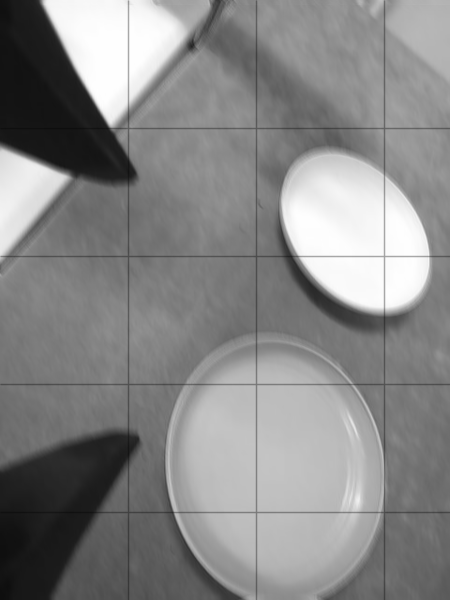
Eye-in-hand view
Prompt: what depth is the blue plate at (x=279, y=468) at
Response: 35.5 centimeters

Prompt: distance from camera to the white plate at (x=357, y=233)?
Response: 49.9 centimeters

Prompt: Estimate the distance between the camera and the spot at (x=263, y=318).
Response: 40.5 centimeters

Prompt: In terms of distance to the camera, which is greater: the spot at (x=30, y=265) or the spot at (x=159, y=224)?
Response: the spot at (x=159, y=224)

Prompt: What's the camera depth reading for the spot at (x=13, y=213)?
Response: 33.7 centimeters

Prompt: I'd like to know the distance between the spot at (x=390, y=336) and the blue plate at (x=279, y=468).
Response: 20.4 centimeters

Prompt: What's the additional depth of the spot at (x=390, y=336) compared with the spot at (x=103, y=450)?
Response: 35.7 centimeters

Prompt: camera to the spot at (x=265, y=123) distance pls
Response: 50.1 centimeters

